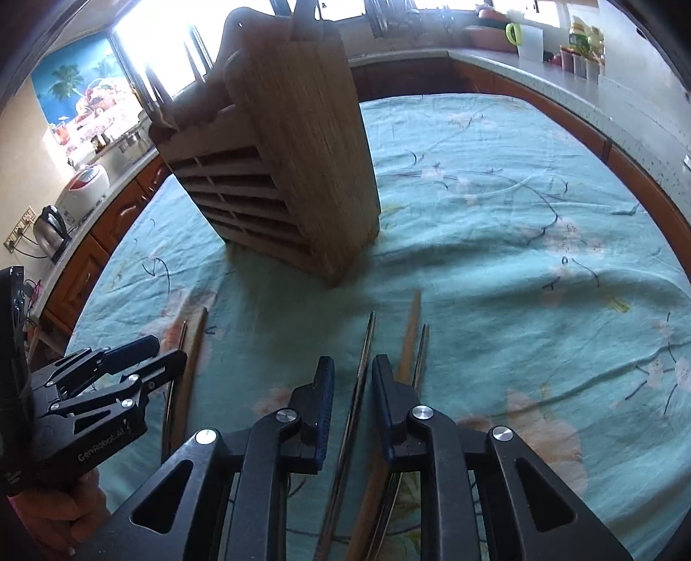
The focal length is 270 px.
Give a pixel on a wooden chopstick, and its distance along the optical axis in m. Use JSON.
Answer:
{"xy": [410, 337], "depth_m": 0.131}

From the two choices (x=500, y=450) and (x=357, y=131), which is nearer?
(x=500, y=450)

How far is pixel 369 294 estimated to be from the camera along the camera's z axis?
15.4 centimetres

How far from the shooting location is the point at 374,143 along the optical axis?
0.270m

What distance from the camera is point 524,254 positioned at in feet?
0.458

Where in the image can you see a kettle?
(52,228)

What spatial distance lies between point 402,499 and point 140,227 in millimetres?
537

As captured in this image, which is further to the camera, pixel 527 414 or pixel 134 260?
pixel 134 260

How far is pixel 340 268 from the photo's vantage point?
0.162 m

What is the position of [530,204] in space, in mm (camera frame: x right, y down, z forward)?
(137, -70, 161)

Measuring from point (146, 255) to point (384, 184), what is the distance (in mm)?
318

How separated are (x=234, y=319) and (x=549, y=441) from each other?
0.198 metres

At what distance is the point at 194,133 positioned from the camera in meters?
0.105

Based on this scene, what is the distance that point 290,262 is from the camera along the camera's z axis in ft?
0.587

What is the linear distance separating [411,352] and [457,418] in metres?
0.040

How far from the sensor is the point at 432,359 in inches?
4.79

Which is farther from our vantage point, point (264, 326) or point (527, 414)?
point (264, 326)

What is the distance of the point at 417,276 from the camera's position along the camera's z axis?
0.498 ft

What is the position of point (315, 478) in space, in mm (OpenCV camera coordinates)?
(-17, 85, 102)

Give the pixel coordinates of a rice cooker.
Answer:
[87, 185]

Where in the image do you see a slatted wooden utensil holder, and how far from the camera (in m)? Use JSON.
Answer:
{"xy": [281, 172], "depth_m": 0.103}
